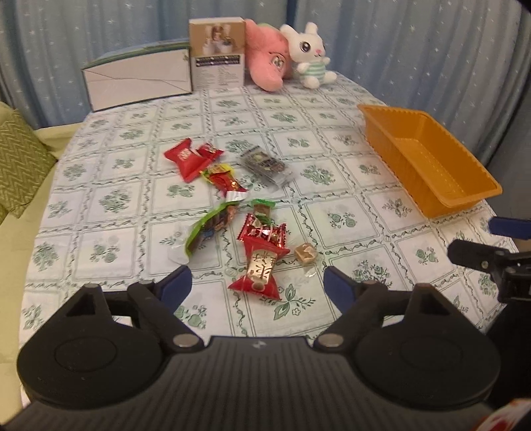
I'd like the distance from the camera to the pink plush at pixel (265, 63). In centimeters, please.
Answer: Roughly 54.6 centimeters from the viewpoint.
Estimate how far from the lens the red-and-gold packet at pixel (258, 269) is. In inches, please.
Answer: The depth is 9.0 inches.
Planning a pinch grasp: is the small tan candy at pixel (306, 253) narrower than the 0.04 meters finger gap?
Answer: Yes.
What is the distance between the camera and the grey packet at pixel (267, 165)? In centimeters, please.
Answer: 34.4 centimeters.
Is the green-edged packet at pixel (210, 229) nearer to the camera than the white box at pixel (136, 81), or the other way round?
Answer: The green-edged packet is nearer the lens.
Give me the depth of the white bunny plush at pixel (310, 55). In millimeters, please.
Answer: 536 millimeters, roughly.
